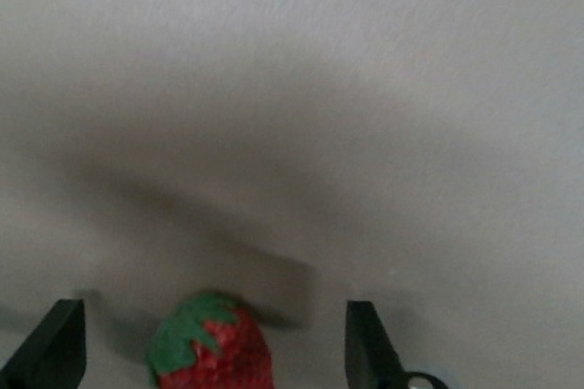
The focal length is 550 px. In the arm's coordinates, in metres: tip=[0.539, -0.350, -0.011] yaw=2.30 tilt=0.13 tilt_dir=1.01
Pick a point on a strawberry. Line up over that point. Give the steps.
Strawberry: pixel (209, 355)
Spot straight below the gripper: (215, 322)
Offset right in the picture: about -0.001 m
Offset up in the picture: about 0.005 m, after correcting for the viewing angle (in raw pixels, the point is below the landing spot)
Picture right, in the arm's axes = (cos(yaw), sin(yaw)) = (cos(2.30), sin(2.30)) = (-0.666, 0.746)
Picture up, in the arm's axes = (-sin(yaw), cos(yaw)) = (-0.746, -0.666)
Move = offset right * picture right + offset up * picture up = -0.001 * (-0.666, 0.746) + 0.005 * (-0.746, -0.666) = (-0.003, -0.004) m
Goal = tip + move = (0.539, -0.350) + (-0.003, -0.004) = (0.536, -0.354) m
Length of the move = sqrt((-0.003)^2 + (-0.004)^2) = 0.005 m
Lined up before the move (within 0.02 m)? 0.005 < 0.02, so yes
